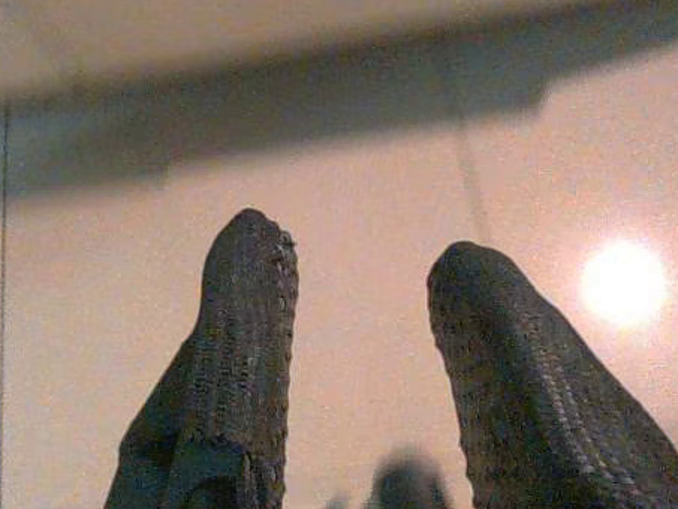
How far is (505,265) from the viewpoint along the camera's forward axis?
8.7 cm

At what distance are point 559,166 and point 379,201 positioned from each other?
0.208 meters

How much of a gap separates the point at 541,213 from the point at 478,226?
0.072 m

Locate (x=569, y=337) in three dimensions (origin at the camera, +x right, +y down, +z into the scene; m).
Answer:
(0.027, 0.010, 0.073)

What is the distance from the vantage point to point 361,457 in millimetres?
630

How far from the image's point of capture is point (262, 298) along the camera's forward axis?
77 millimetres

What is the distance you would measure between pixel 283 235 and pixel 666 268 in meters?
0.674

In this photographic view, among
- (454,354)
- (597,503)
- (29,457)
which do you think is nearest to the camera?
(597,503)

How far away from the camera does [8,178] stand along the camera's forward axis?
29.38 inches

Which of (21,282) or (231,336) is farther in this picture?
(21,282)

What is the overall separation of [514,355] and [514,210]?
2.110ft

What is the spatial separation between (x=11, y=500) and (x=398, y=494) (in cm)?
41.0

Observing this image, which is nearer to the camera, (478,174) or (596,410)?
(596,410)

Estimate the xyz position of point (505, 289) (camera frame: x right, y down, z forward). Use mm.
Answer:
(21, 5, 80)

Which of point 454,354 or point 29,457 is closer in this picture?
point 454,354

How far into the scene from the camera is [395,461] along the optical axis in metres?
0.627

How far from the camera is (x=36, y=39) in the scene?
2.165ft

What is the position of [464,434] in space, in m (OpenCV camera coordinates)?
(0.018, 0.025, 0.087)

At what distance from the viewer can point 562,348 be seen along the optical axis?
7.1 centimetres

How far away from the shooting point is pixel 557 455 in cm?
6.2

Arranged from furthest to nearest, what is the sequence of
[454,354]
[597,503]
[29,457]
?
[29,457]
[454,354]
[597,503]

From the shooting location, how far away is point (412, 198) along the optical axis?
69.7 cm
